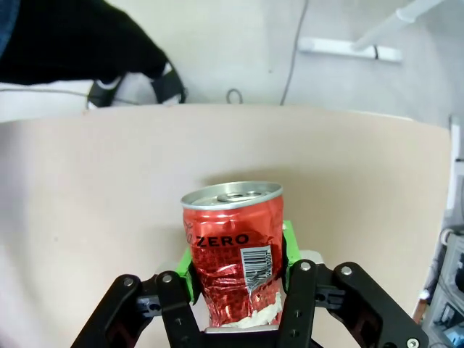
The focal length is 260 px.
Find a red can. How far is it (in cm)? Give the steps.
Position in the image: (233, 219)
Opposite edges: (192, 258), (281, 252)
Apparent span = sqrt((281 - 192)**2 + (258 - 252)**2) = 89 px
Physical span ~ 4.1 cm
Distance = focal length * physical span / apparent span = 260 * 4.1 / 89 = 12.0 cm
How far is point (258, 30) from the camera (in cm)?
103.5
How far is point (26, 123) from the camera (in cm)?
15.2
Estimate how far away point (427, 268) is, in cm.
15.9
